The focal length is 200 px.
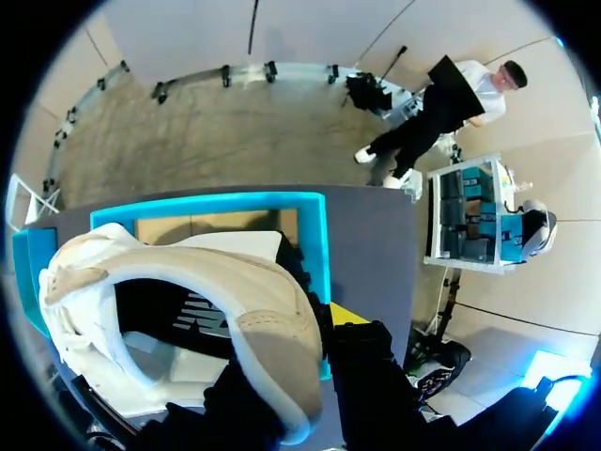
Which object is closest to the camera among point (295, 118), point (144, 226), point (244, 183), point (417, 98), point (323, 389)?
point (144, 226)

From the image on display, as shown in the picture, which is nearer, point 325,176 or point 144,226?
point 144,226

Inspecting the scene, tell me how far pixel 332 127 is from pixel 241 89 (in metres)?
0.717

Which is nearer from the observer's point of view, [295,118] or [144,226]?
[144,226]

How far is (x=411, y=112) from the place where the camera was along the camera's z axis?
4.912ft

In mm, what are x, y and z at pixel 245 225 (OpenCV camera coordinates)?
(-129, -12, 357)

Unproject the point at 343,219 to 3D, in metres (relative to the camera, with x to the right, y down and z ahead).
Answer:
(0.064, -0.026, 0.429)

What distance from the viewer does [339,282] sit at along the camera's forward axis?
0.428m

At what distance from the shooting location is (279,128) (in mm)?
1146

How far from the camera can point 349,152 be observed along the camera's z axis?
1.291 meters

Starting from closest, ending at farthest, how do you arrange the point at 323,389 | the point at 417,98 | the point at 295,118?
the point at 323,389 < the point at 295,118 < the point at 417,98

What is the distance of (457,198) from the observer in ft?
4.019

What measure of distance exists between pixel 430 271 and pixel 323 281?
1.694m

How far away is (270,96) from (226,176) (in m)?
0.654

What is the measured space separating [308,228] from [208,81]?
58.32 inches

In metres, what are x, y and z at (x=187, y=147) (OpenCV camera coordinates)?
(-0.793, -0.521, 0.974)

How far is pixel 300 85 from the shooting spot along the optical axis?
1.183 meters

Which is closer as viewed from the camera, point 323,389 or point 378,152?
point 323,389

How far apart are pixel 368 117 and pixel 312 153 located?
617 millimetres

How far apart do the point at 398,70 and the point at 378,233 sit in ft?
5.281

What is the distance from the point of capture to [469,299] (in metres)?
1.377

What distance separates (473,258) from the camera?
1054mm

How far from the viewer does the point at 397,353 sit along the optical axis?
48.5 cm
